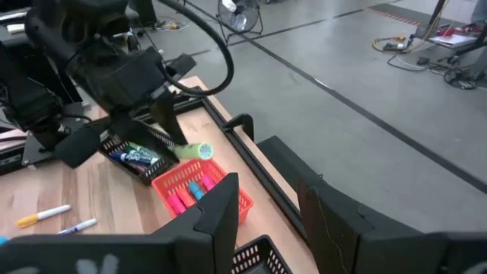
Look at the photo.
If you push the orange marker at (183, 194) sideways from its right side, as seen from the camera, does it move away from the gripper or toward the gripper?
away from the gripper

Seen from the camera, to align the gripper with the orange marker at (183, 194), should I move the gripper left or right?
left

